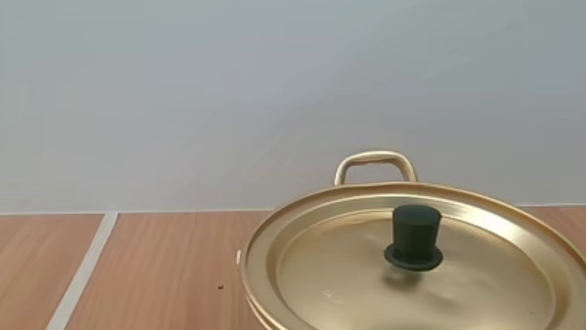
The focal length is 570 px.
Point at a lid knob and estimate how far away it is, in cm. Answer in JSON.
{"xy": [413, 252], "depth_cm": 26.9}
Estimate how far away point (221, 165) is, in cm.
48.0
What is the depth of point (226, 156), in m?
0.476
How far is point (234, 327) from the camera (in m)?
0.362
